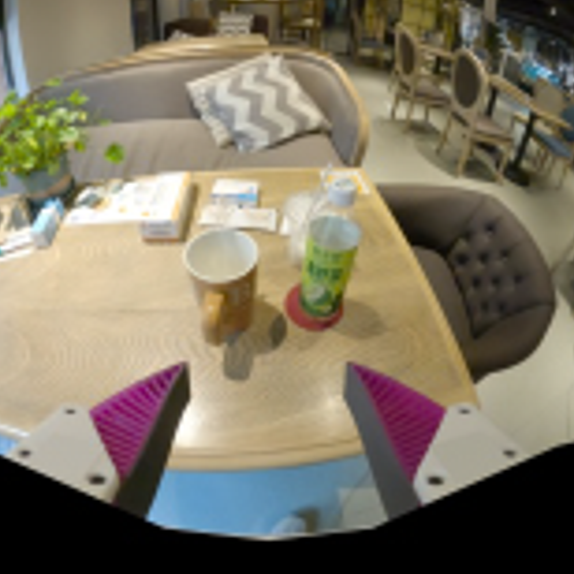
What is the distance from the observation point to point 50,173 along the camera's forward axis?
0.539 m

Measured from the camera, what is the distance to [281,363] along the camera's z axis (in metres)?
0.437

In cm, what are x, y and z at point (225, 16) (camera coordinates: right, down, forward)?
(-69.5, -314.2, 278.9)

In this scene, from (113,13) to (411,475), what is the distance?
138.53 inches

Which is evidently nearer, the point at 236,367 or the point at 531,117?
the point at 236,367

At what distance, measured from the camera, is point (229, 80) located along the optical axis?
119.0 centimetres

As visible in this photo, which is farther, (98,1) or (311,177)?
(98,1)

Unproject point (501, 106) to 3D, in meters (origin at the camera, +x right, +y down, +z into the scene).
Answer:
(3.453, -2.662, 3.654)

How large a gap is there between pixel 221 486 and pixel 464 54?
8.720 feet

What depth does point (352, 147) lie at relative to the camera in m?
1.154

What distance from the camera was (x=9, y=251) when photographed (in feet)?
1.679

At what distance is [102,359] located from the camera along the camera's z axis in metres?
0.408

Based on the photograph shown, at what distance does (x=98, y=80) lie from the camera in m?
1.173

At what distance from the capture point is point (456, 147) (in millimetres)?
2581

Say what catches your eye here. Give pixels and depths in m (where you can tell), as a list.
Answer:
- round wooden table [57,322]: 0.433 m
- tan cup [221,277]
- green label [326,247]: 0.373 m
- potted green plant [27,143]: 0.451 m
- grey armchair [486,259]: 0.817 m
- patterned cushion [262,102]: 1.179 m

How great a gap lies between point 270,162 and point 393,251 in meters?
0.764

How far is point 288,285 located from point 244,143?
3.012 ft

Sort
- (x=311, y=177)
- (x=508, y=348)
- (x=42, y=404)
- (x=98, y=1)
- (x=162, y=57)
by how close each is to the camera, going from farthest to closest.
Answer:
1. (x=98, y=1)
2. (x=162, y=57)
3. (x=311, y=177)
4. (x=508, y=348)
5. (x=42, y=404)
